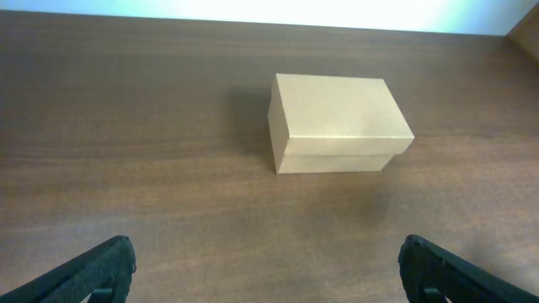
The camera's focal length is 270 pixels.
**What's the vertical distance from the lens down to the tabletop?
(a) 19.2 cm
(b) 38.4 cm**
b

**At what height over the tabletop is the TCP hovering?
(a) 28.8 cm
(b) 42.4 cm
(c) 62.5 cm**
a

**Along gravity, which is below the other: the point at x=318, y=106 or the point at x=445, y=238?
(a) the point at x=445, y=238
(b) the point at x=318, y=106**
a

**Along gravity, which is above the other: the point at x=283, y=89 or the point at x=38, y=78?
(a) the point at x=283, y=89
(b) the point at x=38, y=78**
a

